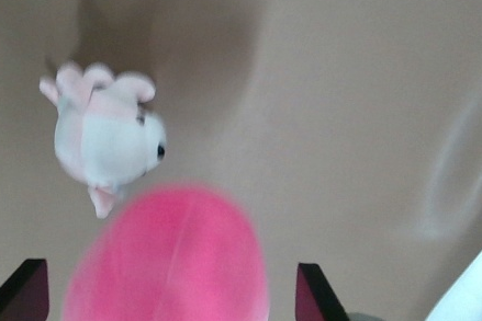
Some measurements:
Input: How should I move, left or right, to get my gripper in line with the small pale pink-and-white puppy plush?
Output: Left
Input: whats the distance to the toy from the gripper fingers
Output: 6.8 cm
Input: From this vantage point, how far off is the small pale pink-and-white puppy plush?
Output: 44.6 cm
